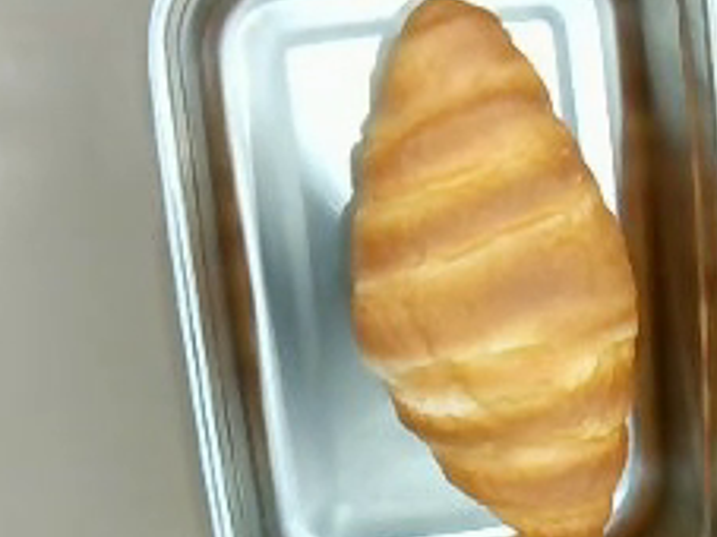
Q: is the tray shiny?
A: yes, it looks like shiny metal
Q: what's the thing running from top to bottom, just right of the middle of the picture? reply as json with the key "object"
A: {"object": "croissant"}
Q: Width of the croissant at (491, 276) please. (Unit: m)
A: The span of the croissant at (491, 276) from edge to edge is 0.068 m.
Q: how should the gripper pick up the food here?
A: gently, so it doesn't get crushed
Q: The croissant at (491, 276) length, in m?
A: The overall length of the croissant at (491, 276) works out to 0.126 m.
